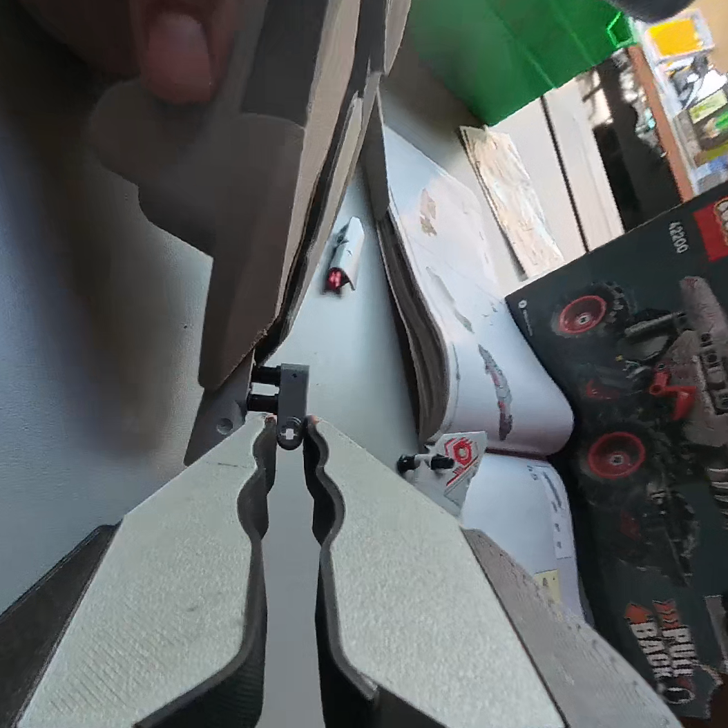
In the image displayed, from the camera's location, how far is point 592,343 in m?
0.35

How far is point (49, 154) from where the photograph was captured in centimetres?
17.3

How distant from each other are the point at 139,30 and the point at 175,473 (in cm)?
10.9

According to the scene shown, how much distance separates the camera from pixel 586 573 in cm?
33.4

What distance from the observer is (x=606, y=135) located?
2.17 m

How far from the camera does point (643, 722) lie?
63 mm

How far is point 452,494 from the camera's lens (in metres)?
0.23

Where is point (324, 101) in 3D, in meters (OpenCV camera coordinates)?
(-0.011, -0.059, 0.146)

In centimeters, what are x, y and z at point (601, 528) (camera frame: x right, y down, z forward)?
(13.6, 10.1, 33.3)

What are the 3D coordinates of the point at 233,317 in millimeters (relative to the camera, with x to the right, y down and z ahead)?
(-34, -10, 142)

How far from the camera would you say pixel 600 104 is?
8.864ft

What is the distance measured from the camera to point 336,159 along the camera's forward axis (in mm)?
173

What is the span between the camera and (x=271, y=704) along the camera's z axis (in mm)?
147
